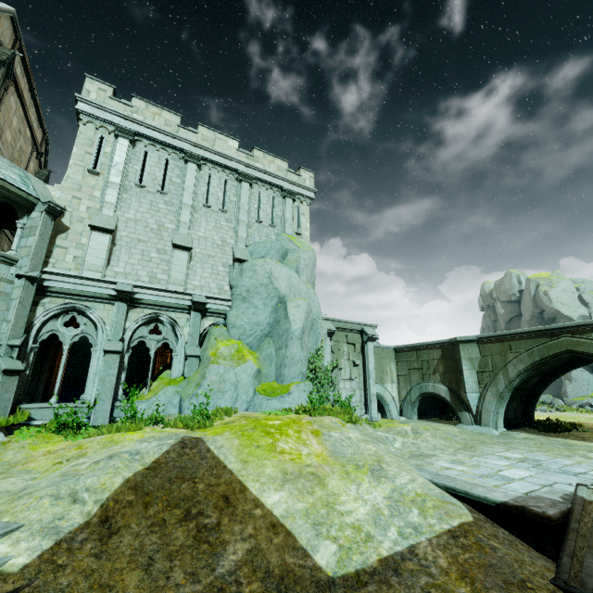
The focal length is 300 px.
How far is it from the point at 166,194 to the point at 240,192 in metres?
4.28

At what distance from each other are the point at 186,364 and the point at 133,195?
8.90m

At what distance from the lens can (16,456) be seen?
849 cm

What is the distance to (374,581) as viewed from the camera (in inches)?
185

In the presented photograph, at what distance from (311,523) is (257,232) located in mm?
15247

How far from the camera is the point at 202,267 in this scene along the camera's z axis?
15.6 meters

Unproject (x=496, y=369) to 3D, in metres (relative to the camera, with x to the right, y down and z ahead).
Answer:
(10.40, 3.79, 15.45)

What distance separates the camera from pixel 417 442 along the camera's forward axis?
1137cm

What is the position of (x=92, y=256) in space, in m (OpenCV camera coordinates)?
(-8.82, -1.74, 12.80)

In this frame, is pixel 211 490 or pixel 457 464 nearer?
pixel 211 490

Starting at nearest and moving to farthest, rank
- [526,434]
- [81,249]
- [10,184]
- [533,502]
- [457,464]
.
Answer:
[533,502] → [457,464] → [10,184] → [81,249] → [526,434]

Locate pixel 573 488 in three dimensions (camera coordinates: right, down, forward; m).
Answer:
(6.39, 4.44, 6.85)

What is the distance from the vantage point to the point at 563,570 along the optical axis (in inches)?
192

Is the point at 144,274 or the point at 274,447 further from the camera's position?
the point at 144,274

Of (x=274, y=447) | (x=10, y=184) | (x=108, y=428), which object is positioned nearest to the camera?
(x=274, y=447)

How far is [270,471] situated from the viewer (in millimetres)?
6914

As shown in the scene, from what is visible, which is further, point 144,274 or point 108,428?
point 144,274

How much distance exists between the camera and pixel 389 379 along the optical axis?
20.4 metres

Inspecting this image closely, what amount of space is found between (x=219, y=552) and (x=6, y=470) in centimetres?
687

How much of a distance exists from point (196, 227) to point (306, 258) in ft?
21.2

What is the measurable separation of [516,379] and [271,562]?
1485cm

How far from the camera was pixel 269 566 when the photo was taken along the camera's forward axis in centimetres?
485

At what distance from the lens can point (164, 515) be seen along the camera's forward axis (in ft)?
17.8
